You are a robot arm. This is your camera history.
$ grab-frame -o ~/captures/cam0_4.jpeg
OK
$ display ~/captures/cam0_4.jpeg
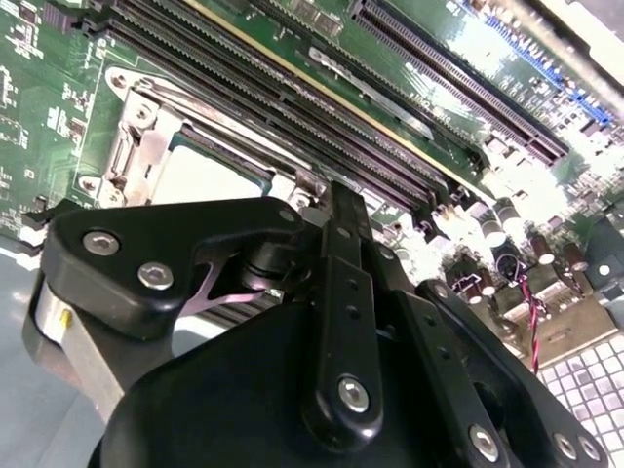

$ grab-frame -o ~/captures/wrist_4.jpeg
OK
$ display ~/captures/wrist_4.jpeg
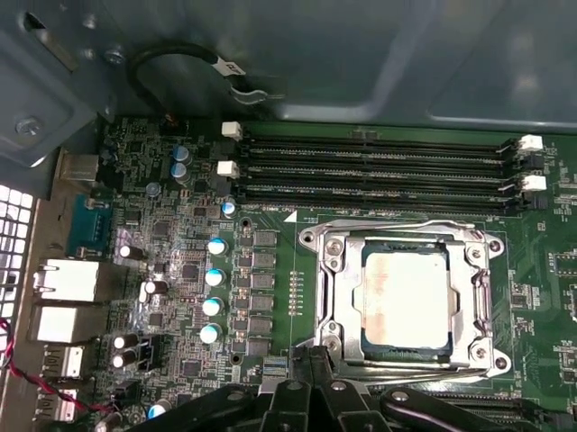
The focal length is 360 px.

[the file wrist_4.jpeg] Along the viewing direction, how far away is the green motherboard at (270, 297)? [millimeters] Maybe 170 mm.
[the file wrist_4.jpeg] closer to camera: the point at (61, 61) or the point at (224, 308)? the point at (61, 61)
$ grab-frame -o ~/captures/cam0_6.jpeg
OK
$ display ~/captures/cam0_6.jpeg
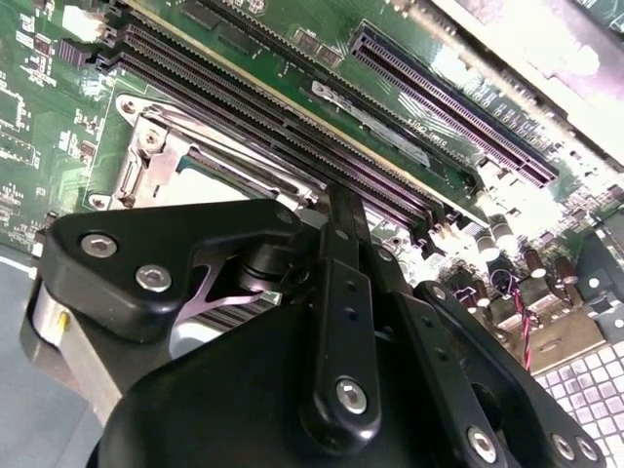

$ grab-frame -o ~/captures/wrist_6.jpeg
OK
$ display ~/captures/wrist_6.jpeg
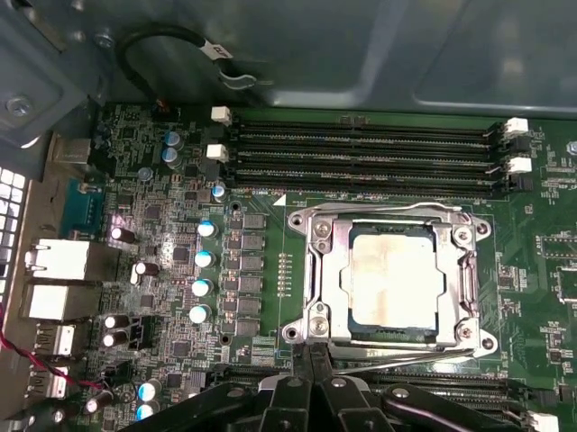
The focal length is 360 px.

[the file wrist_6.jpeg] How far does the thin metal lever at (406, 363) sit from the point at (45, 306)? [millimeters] Looks like 162 mm.
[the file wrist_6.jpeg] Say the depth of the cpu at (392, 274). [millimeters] The camera is 170 mm from the cpu at (392, 274).
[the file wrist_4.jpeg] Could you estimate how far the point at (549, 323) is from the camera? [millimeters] It's about 172 mm away.
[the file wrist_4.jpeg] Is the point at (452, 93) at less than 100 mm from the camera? No
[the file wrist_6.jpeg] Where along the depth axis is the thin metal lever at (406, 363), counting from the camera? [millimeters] Around 167 mm.
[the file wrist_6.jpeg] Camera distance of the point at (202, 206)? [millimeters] Roughly 186 mm.
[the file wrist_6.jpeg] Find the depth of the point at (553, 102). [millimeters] Its depth is about 181 mm.
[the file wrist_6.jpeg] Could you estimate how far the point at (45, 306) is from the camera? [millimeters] It's about 150 mm away.
